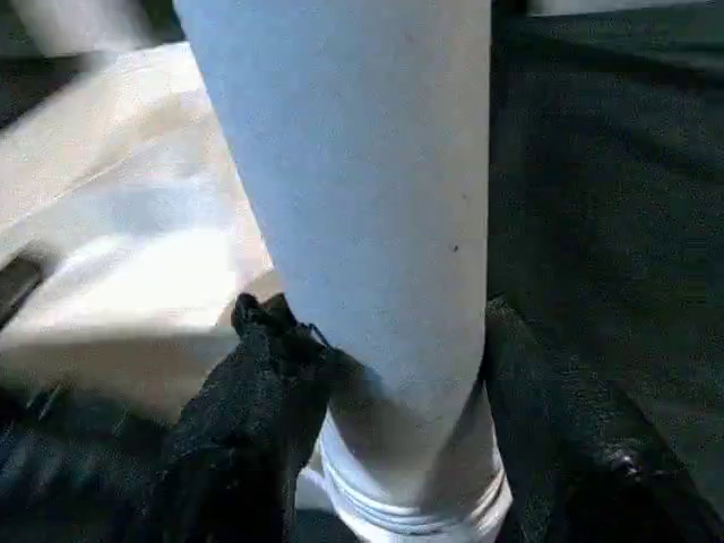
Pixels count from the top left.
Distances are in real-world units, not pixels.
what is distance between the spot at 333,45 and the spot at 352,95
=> 6 millimetres
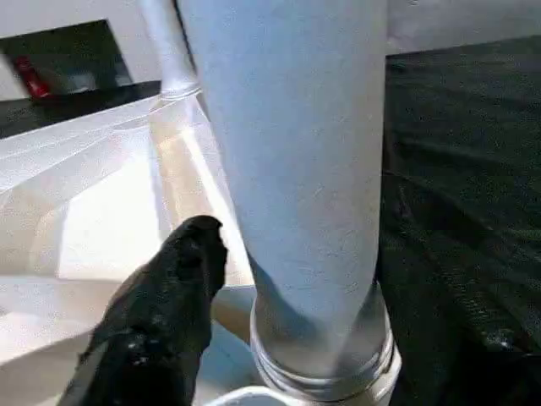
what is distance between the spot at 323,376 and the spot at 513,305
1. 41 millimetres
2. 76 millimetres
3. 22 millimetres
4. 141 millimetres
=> 4
